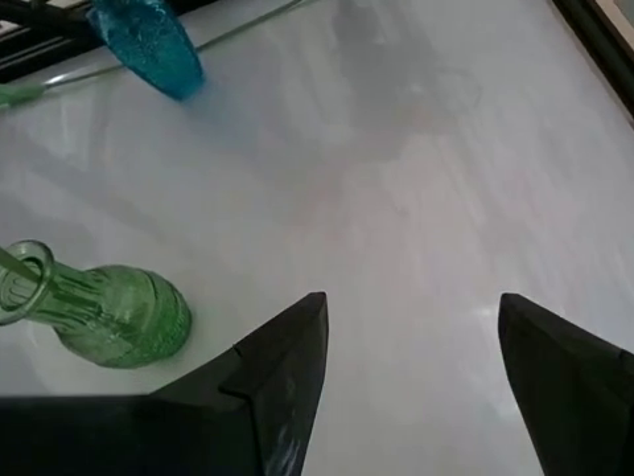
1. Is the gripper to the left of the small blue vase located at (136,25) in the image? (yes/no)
No
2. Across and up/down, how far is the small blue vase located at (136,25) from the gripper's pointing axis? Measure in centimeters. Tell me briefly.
Go 24 centimeters to the left and 11 centimeters up.
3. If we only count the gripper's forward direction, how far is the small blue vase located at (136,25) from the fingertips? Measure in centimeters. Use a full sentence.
Depth-wise, along the approach, the small blue vase located at (136,25) lies in front of the fingers by 35 centimeters.
